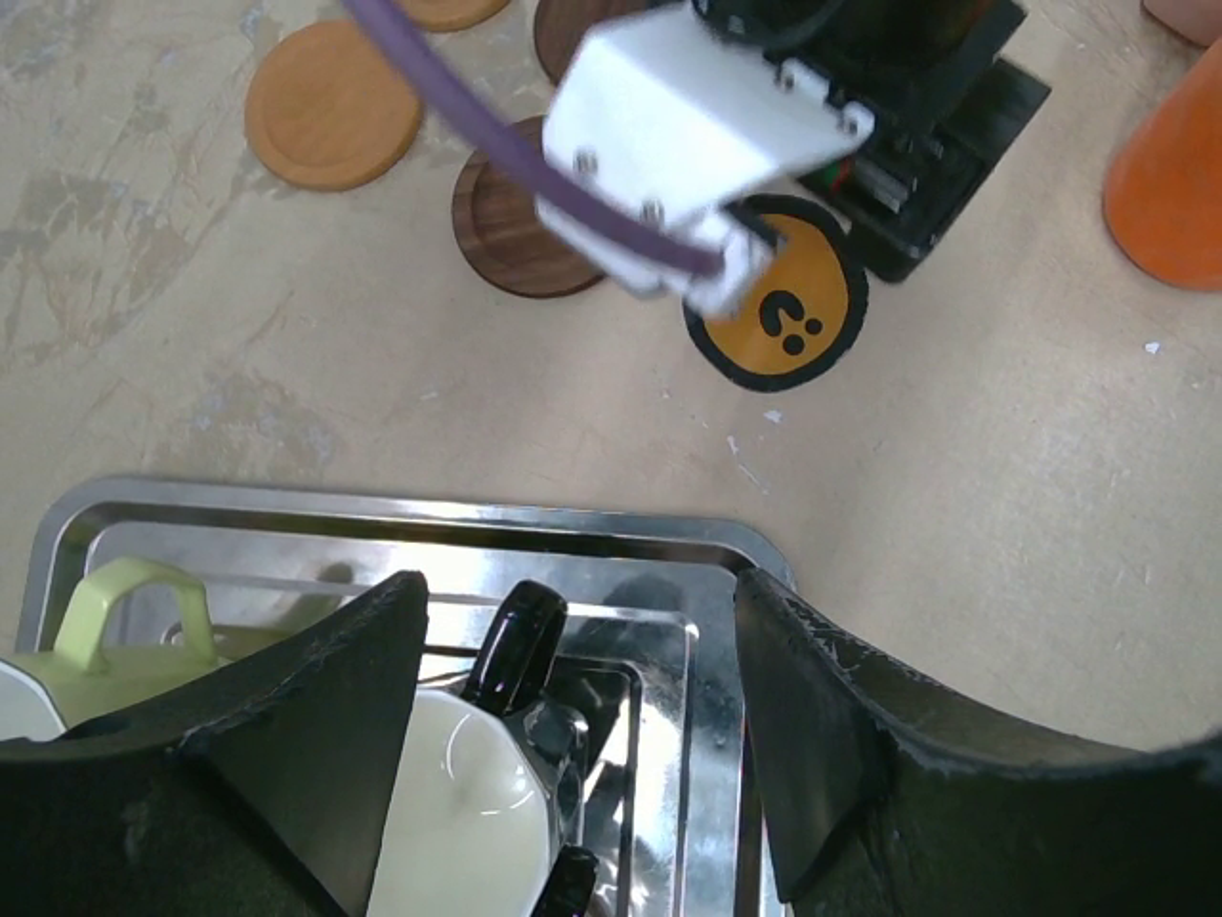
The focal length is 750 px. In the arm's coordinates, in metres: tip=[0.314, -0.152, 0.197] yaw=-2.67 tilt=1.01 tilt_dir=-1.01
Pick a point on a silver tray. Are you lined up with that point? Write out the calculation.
Silver tray: at (646, 667)
Where the gripper would land if it went straight down: (655, 593)
Error right in the picture ≈ -0.005 m
Error up in the picture ≈ -0.031 m
Picture right, in the arm's axes = (cos(yaw), sin(yaw)) = (cos(-2.67), sin(-2.67)) = (-0.891, -0.454)
Picture up, in the arm's axes = (-sin(yaw), cos(yaw)) = (0.454, -0.891)
Move = error right * picture right + error up * picture up = -0.005 * (-0.891, -0.454) + (-0.031) * (0.454, -0.891) = (-0.010, 0.030) m
New position = tip + move = (0.314, -0.152) + (-0.010, 0.030) = (0.304, -0.122) m
Length of the move = sqrt((-0.010)^2 + 0.030^2) = 0.032 m
Lined up (within 0.02 m)? 0.032 >= 0.02, so no
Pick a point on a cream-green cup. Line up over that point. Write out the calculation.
Cream-green cup: at (73, 682)
Where the gripper would land if it went straight down: (655, 593)
Error right in the picture ≈ -0.177 m
Error up in the picture ≈ -0.030 m
Picture right, in the arm's axes = (cos(yaw), sin(yaw)) = (cos(-2.67), sin(-2.67)) = (-0.891, -0.454)
Picture up, in the arm's axes = (-sin(yaw), cos(yaw)) = (0.454, -0.891)
Move = error right * picture right + error up * picture up = -0.177 * (-0.891, -0.454) + (-0.030) * (0.454, -0.891) = (0.144, 0.107) m
New position = tip + move = (0.314, -0.152) + (0.144, 0.107) = (0.458, -0.045) m
Length of the move = sqrt(0.144^2 + 0.107^2) = 0.179 m
Lined up already (within 0.02 m)? 0.179 >= 0.02, so no
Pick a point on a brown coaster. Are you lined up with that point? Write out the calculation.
Brown coaster: at (333, 115)
Where the gripper would land if it went straight down: (655, 593)
Error right in the picture ≈ -0.156 m
Error up in the picture ≈ 0.230 m
Picture right, in the arm's axes = (cos(yaw), sin(yaw)) = (cos(-2.67), sin(-2.67)) = (-0.891, -0.454)
Picture up, in the arm's axes = (-sin(yaw), cos(yaw)) = (0.454, -0.891)
Move = error right * picture right + error up * picture up = -0.156 * (-0.891, -0.454) + 0.230 * (0.454, -0.891) = (0.243, -0.134) m
New position = tip + move = (0.314, -0.152) + (0.243, -0.134) = (0.557, -0.286) m
Length of the move = sqrt(0.243^2 + (-0.134)^2) = 0.277 m
Lined up (within 0.02 m)? 0.277 >= 0.02, so no
